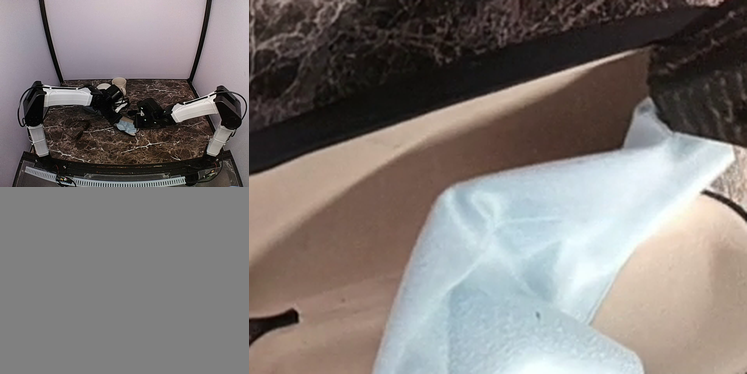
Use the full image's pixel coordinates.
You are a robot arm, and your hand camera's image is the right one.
<question>Work out how far the light blue cloth located at x=524, y=326 is from the camera's viewpoint. Give it in m.</question>
<answer>0.105 metres</answer>
<question>Checking: how far is the surface at x=416, y=21 from my camera right now? Give it in m.</question>
<answer>0.143 metres</answer>
<question>Say the depth of the surface at x=693, y=323. Give it in m.</question>
<answer>0.128 metres</answer>
<question>How far does the camera sit from the surface at x=433, y=41? Give it in m.</question>
<answer>0.145 metres</answer>
<question>Tell me how far into the scene the surface at x=302, y=103 sits, measured from the camera. Give it in m.</question>
<answer>0.137 metres</answer>
<question>I'd like to know the distance between the light blue cloth located at x=524, y=326 and the surface at x=559, y=149. Give it in m.</question>
<answer>0.038 metres</answer>
<question>What's the depth to the surface at x=471, y=309? Give it in m.</question>
<answer>0.100 metres</answer>
<question>What distance is there between the surface at x=557, y=171 and the surface at x=693, y=323? Give it in m.</question>
<answer>0.060 metres</answer>
